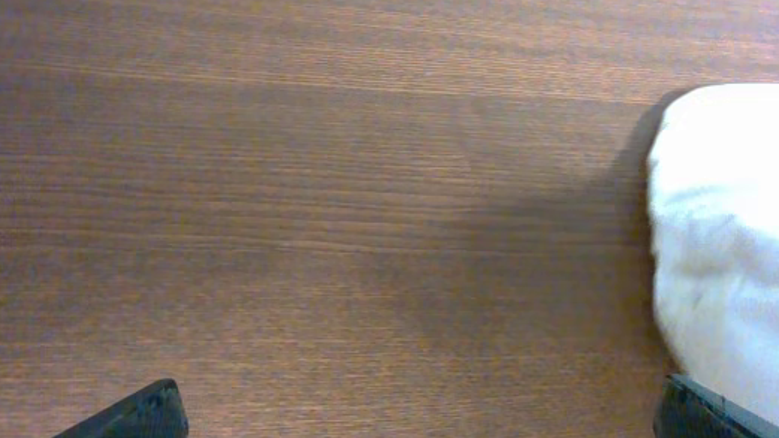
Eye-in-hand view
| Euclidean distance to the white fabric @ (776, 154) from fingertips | 30.9 centimetres |
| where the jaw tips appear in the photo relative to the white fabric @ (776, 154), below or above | below |
